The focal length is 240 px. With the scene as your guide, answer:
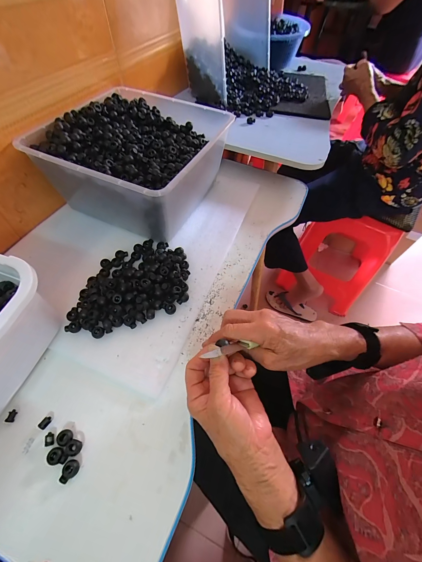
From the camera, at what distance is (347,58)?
1615mm

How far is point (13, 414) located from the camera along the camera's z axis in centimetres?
31.9

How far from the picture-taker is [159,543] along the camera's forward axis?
0.26 metres

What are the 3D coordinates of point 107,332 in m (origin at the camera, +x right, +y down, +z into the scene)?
(-0.158, 0.079, 0.373)

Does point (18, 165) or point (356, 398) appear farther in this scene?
point (18, 165)

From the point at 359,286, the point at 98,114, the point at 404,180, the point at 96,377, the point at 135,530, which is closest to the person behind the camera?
the point at 135,530

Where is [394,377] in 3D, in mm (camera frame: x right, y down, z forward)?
(204, 108, 271)

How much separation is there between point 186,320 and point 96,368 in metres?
0.15

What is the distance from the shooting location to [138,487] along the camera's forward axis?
0.29 meters

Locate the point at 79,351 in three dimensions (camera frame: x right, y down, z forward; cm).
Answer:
(-19.3, 10.3, 35.9)

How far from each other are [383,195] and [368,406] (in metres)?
0.69

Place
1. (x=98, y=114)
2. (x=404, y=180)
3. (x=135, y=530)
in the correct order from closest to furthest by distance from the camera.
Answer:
(x=135, y=530), (x=98, y=114), (x=404, y=180)

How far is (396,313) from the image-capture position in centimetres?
131.1

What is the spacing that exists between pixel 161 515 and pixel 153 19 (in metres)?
1.02

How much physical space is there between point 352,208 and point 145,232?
69.9 cm

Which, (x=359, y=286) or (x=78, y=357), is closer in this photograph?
(x=78, y=357)

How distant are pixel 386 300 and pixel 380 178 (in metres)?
0.82

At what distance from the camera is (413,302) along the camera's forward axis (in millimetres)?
1270

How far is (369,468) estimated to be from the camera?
24.2 cm

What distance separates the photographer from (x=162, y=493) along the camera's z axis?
0.933ft

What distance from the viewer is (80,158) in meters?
0.43

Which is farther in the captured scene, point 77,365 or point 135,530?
point 77,365

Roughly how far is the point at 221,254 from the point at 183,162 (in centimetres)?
19.1
